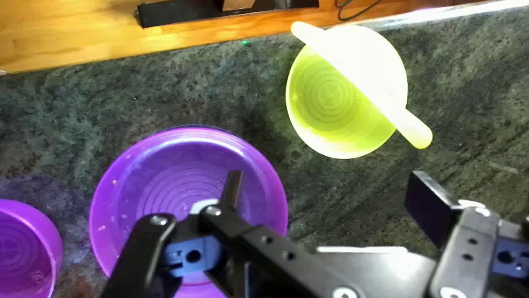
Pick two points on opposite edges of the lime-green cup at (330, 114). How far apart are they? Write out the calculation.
True span ≈ 10.9 cm
Edge pixels: (288, 76), (371, 151)
Span in the image = √((371 − 288)² + (151 − 76)²) = 112 px
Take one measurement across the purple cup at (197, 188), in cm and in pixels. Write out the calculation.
True span ≈ 17.6 cm
Edge pixels: (89, 214), (275, 171)
Span in the image = √((275 − 89)² + (214 − 171)²) = 191 px
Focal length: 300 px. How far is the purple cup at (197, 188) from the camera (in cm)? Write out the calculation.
Depth = focal length × true span ÷ span in the image = 300 × 17.6 ÷ 191 = 27.6 cm
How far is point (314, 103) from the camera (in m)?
0.319
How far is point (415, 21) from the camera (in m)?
0.330
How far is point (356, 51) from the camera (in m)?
0.306
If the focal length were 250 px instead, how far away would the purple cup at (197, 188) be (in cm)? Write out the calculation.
Depth = focal length × true span ÷ span in the image = 250 × 17.6 ÷ 191 = 23.0 cm
